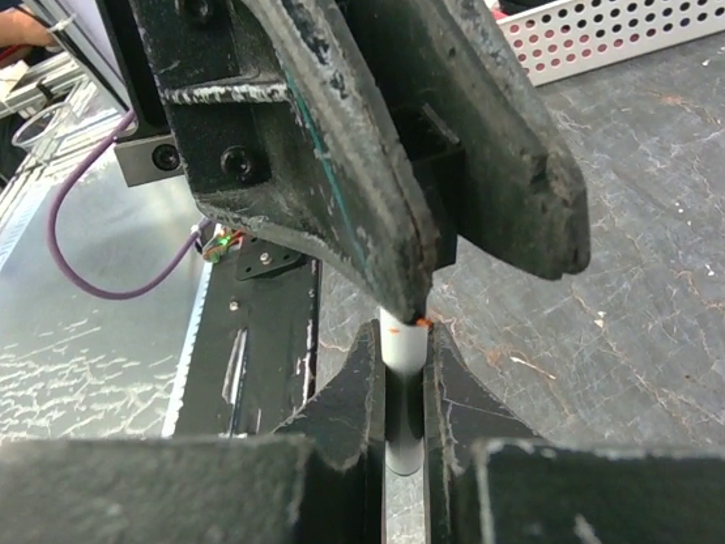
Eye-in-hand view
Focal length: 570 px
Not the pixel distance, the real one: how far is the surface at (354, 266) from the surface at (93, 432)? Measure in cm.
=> The surface at (354, 266) and the surface at (93, 432) are 49.6cm apart.
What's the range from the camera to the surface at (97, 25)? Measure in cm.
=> From where the picture was taken, the surface at (97, 25) is about 74.8cm away.
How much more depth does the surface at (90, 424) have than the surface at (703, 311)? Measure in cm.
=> Behind the surface at (703, 311), at a greater camera distance, sits the surface at (90, 424), by 17.1cm.
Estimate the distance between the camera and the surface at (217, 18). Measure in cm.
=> In camera coordinates, the surface at (217, 18) has a depth of 11.0cm.
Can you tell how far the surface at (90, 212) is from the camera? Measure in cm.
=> The depth of the surface at (90, 212) is 78.1cm.
